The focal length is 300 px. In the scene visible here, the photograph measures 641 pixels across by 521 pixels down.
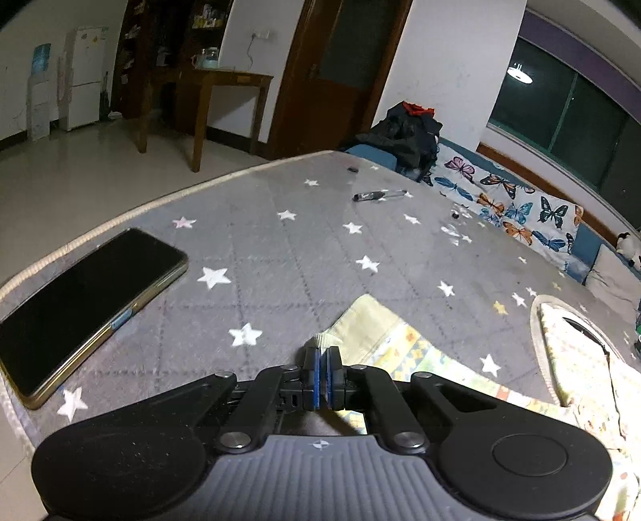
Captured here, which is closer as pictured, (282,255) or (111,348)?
(111,348)

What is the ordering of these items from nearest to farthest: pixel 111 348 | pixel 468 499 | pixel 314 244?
pixel 468 499, pixel 111 348, pixel 314 244

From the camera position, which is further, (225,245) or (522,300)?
(522,300)

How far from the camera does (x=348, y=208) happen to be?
376 mm

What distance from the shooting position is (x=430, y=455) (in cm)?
5.5

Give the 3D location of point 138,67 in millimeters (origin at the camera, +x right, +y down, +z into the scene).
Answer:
(-2303, -2694, 2453)

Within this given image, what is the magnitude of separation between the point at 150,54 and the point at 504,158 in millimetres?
3962

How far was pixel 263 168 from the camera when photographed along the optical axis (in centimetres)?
42.2

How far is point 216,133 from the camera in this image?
2.533 metres

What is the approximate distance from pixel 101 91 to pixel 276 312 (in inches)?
172.25

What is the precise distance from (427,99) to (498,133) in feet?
2.583

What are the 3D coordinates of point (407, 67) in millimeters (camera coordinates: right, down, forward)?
(593, -1495, 1616)

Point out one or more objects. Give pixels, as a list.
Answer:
- cuff (325, 340)

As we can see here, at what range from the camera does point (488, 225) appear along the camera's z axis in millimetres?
528

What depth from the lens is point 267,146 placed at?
2382 mm

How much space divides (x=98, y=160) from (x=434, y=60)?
2.713 metres

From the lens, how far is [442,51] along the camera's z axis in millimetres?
1446

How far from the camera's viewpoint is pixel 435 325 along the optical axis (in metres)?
0.240
